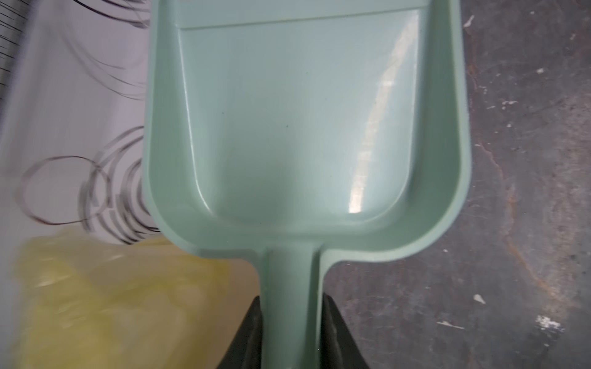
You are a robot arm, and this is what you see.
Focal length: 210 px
Need to know if the spot at pixel (516, 102) is further from the camera than the spot at pixel (162, 55).
yes
Need to know if the spot at pixel (408, 94) is further from the camera than the spot at pixel (536, 233).
no
The spot at pixel (408, 94) to the spot at pixel (162, 55), how far, in centimeters? Leave out the unit.
13.4
How far is the spot at pixel (536, 233) away from the spot at pixel (333, 182), in centimeters? Leave out the unit.
26.9
Not the pixel distance, the real one: how far is the spot at pixel (178, 58) from the spot at pixel (516, 102), in centimeters? Leave out the unit.
35.3
Let me know the depth of the spot at pixel (333, 182). (in centimeters) Leave out the unit.
11.5
